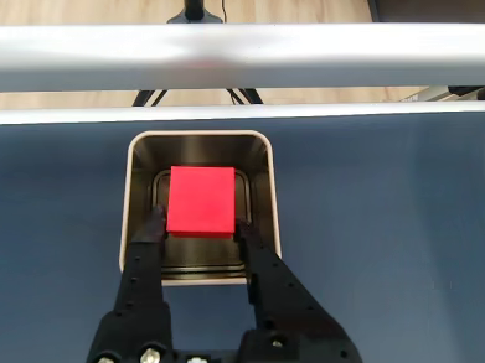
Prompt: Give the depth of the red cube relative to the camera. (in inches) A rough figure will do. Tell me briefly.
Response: The red cube sits about 6 inches away.

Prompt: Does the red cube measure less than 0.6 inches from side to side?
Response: No.

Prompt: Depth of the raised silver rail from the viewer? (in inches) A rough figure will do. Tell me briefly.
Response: 7 inches, roughly.

